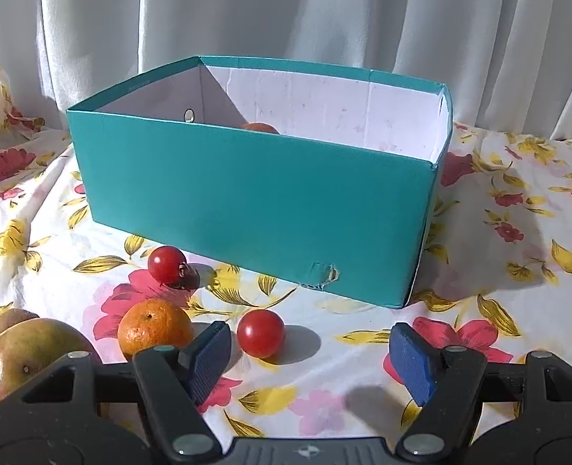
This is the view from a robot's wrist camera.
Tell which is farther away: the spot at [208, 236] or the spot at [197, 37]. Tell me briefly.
I'd go with the spot at [197, 37].

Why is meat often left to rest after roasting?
Resting helps the meat keep its juices when it is cut.

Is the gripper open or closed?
The gripper is open.

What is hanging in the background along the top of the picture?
A curtain

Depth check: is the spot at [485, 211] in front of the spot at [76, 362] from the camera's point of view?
No.

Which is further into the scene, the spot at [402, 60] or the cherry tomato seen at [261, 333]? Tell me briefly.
It's the spot at [402, 60].

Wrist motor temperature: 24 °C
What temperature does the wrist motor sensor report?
The wrist motor sensor reports 24 °C.

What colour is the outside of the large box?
Teal

